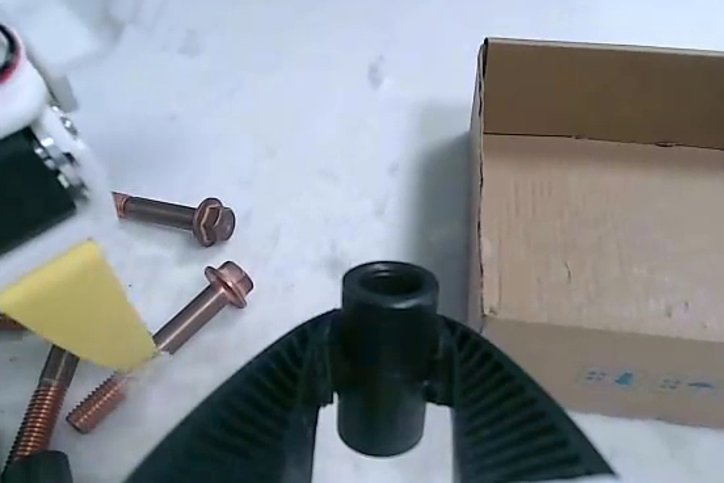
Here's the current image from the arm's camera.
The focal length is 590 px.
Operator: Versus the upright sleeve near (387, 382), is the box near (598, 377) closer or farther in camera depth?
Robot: farther
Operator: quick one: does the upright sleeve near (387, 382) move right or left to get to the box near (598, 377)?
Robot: right
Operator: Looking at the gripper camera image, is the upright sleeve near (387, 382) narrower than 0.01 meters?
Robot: No
